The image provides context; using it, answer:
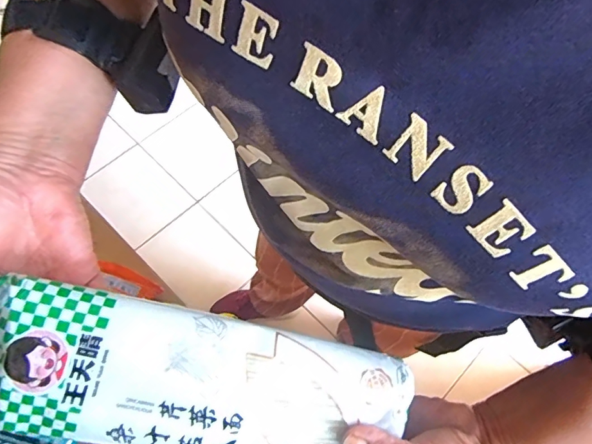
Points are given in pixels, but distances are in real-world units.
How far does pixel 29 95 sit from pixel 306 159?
0.668 feet

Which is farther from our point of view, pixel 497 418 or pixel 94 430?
pixel 497 418

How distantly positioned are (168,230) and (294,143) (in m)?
1.216

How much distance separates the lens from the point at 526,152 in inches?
5.69

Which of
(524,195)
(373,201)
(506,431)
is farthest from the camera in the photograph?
(506,431)

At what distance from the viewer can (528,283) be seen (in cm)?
16.5

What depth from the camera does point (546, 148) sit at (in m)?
0.141

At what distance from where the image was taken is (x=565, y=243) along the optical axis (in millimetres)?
151

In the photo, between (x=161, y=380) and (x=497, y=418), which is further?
(x=497, y=418)

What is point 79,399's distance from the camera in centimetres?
25.0

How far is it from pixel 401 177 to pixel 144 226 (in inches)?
49.23

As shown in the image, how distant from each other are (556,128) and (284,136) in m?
0.101

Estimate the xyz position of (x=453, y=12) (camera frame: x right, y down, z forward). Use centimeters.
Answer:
(4.7, -6.3, 13.1)

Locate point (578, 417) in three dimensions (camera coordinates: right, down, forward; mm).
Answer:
(183, 127, 271)

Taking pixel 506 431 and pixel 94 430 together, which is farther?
pixel 506 431

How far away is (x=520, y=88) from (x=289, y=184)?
124 mm

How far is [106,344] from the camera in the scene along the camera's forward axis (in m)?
0.251

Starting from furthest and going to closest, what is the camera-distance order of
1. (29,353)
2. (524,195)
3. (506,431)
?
(506,431), (29,353), (524,195)

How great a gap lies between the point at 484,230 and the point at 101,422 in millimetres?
229

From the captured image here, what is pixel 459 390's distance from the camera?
3.629 feet

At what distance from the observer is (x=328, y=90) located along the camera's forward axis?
166mm

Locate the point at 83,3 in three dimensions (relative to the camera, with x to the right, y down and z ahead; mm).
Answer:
(-133, -138, 295)

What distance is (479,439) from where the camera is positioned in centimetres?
29.0
